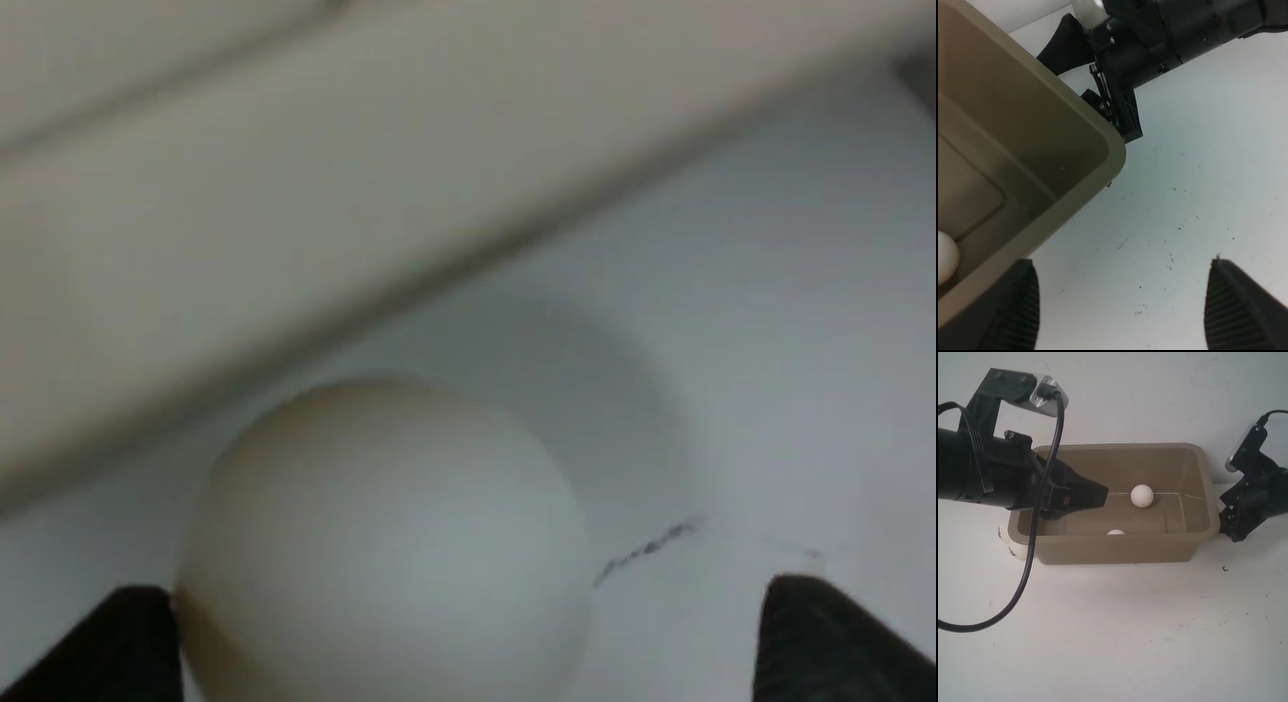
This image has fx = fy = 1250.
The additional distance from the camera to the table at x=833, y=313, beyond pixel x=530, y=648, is 0.065 m.
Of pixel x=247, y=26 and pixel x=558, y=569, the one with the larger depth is pixel x=247, y=26.
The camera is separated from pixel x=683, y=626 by 0.153 m.
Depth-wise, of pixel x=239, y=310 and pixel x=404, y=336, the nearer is pixel x=239, y=310.
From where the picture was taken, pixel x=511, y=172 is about 0.070 m away.
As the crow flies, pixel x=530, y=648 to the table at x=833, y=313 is 0.085 m.
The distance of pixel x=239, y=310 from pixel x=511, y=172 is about 0.017 m.
